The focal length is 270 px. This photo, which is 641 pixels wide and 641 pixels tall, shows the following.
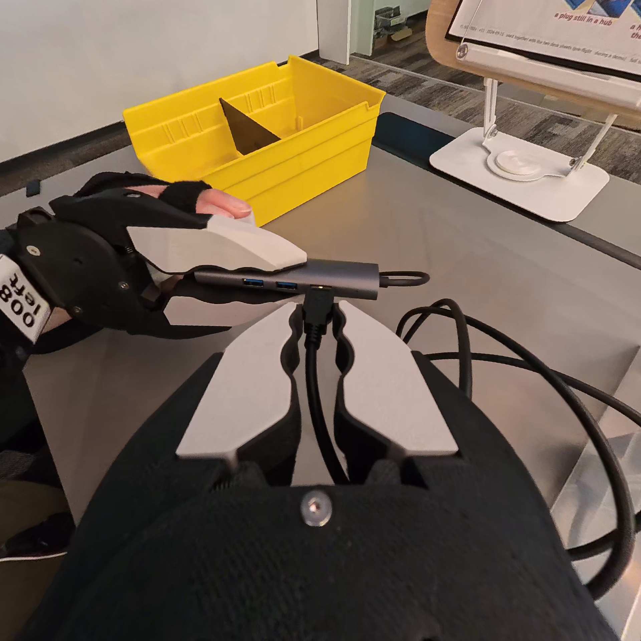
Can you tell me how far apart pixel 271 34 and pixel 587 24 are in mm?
3243

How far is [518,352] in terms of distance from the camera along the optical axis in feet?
0.476

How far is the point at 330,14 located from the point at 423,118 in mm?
3154

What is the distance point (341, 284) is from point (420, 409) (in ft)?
0.304

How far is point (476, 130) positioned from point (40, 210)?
0.616 metres

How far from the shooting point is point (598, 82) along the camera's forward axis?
251 millimetres

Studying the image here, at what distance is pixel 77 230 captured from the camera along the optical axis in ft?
0.436

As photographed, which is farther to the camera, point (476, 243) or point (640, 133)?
point (640, 133)

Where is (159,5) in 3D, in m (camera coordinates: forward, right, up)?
(1.880, -1.124, 2.202)

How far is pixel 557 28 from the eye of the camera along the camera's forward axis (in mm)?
266

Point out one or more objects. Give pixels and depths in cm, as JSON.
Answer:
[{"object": "table", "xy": [432, 241], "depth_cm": 35.1}, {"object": "grey hub", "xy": [332, 272], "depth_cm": 15.5}, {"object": "black USB plug", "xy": [316, 301], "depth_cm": 14.1}, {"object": "yellow bin", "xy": [294, 166], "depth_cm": 33.8}]

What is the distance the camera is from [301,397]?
0.254m

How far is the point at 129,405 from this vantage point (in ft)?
0.843

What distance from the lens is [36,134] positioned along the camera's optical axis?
6.061 feet

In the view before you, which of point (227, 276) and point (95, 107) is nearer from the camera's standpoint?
point (227, 276)

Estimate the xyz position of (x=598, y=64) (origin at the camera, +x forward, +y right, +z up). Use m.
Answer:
(0.255, 0.263, 0.242)

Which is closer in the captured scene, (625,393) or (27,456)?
(625,393)

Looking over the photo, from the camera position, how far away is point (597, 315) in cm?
28.6
